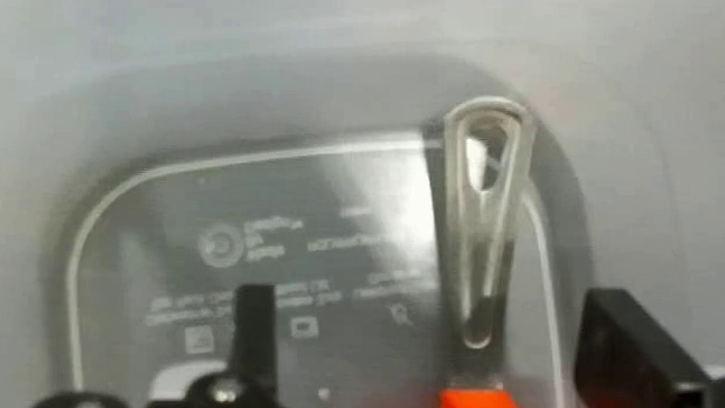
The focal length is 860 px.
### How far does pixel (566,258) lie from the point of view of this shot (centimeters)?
Measured from the camera, pixel (566,258) is 20.5 cm away.

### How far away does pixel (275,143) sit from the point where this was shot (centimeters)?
In this image, the depth of pixel (275,143) is roughly 19.5 cm.

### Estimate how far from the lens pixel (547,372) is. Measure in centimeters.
Pixel (547,372) appears at a camera distance of 20.1 cm.

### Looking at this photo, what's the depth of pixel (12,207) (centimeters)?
In camera coordinates, pixel (12,207) has a depth of 18.6 cm.

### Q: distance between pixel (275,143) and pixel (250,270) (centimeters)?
Going straight from pixel (275,143) to pixel (250,270) covers 3.0 cm.

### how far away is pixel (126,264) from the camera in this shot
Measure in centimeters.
The scene depth at pixel (126,264) is 19.1 cm.

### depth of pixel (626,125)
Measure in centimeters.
Measured from the camera, pixel (626,125) is 20.4 cm away.

